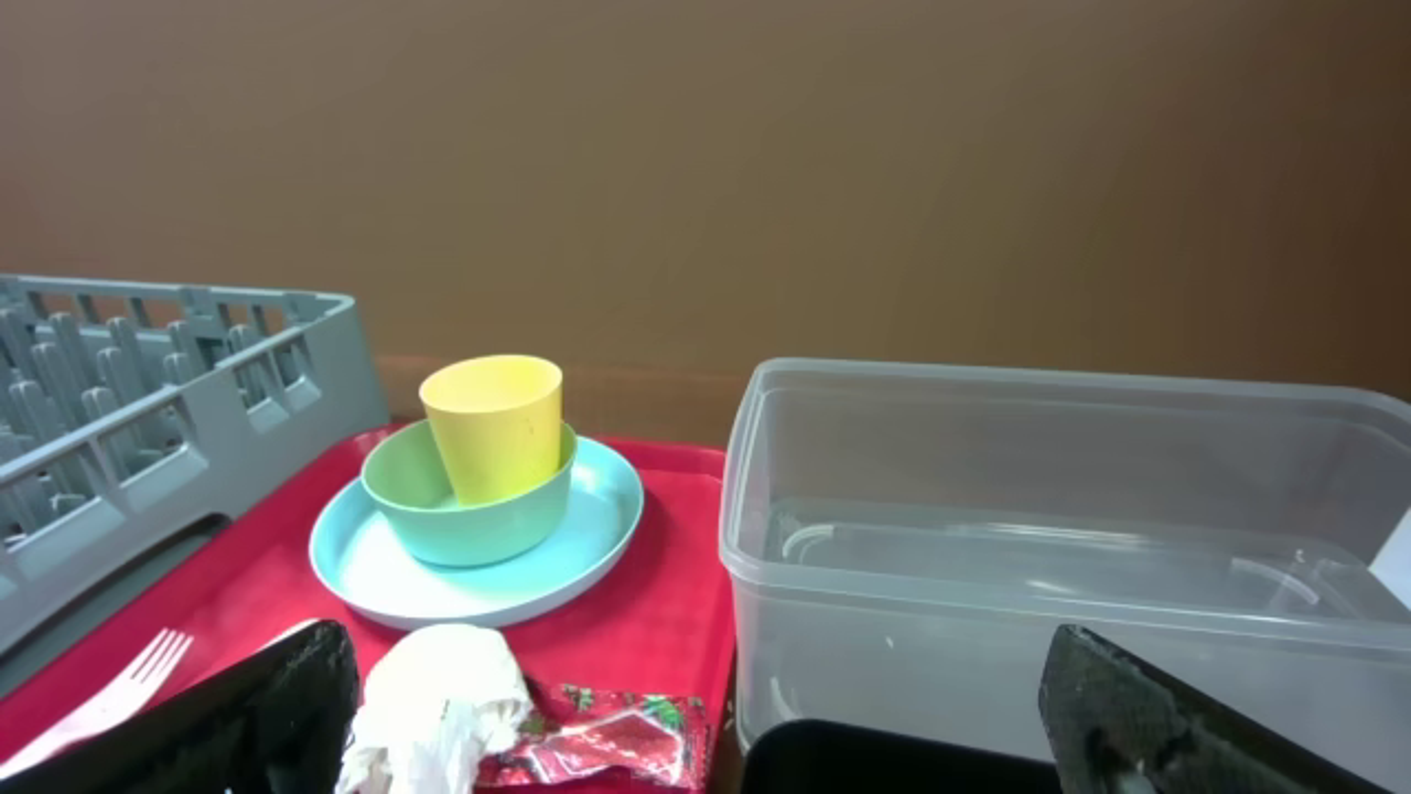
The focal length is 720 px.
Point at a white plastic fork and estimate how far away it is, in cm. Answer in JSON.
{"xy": [128, 691], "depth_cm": 31.0}
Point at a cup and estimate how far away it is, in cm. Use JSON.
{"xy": [492, 398], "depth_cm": 39.3}
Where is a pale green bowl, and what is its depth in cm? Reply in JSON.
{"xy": [453, 532], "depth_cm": 36.1}
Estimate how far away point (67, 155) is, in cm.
66.9
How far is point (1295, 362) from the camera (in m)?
0.544
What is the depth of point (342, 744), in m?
0.093
